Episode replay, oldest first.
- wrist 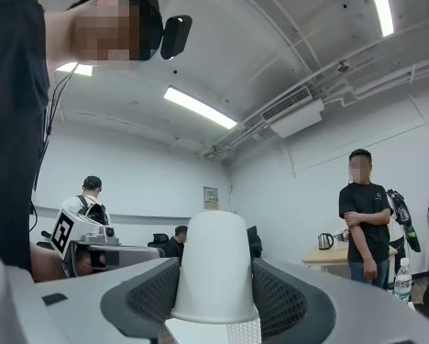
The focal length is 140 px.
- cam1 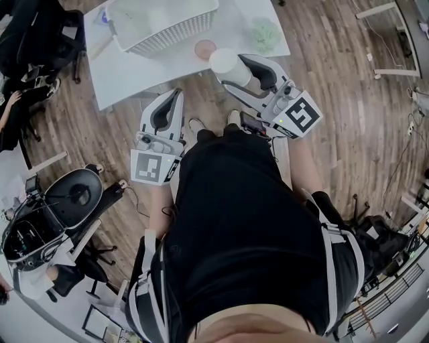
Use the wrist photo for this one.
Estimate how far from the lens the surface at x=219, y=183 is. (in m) Depth: 3.81 meters.
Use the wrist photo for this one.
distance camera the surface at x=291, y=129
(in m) Its depth is about 2.53 meters.
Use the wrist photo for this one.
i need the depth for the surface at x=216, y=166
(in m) Around 3.93 meters.
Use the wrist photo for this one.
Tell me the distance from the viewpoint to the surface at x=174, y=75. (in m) 2.00 meters from the camera.
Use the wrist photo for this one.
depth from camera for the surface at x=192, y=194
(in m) That's 3.13 meters.
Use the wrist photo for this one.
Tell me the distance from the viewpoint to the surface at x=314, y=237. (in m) 2.00 meters from the camera.
